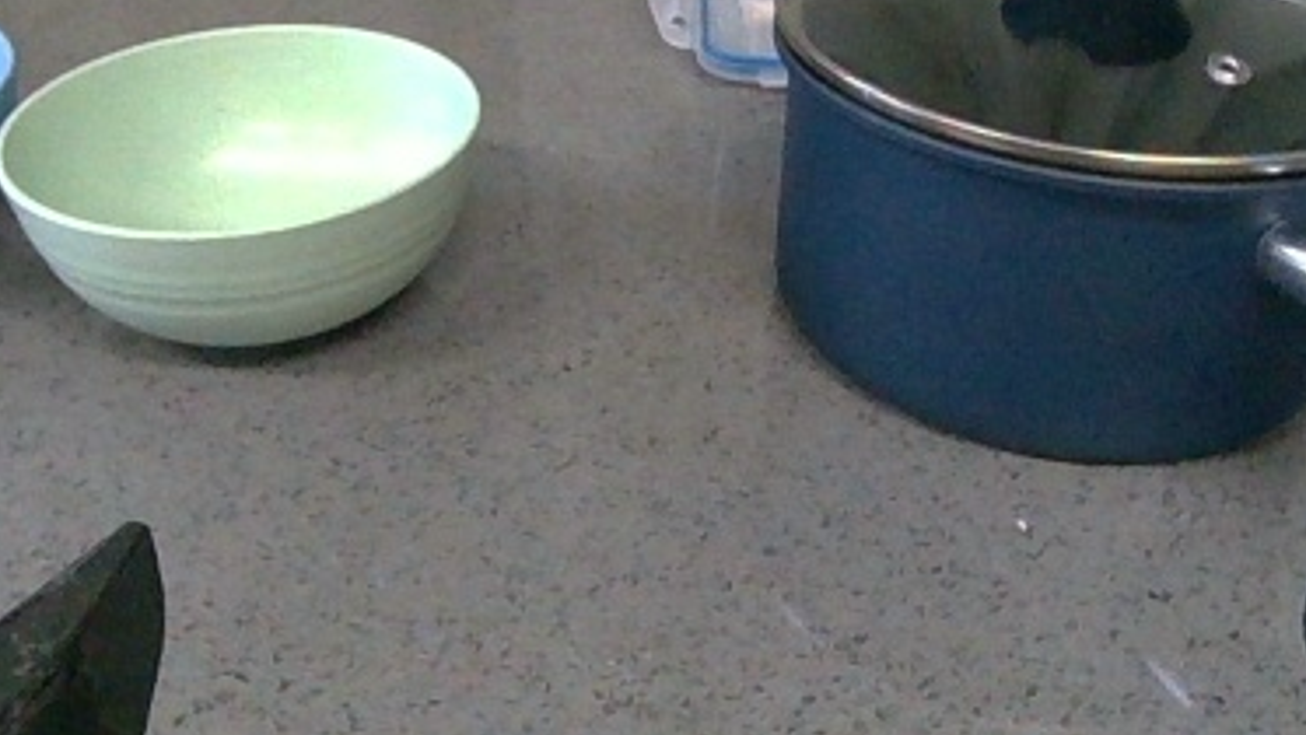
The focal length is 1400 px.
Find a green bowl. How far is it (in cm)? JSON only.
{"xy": [246, 183], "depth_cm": 44.3}
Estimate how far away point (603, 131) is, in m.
0.507
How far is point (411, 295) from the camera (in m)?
0.414
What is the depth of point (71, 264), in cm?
35.5
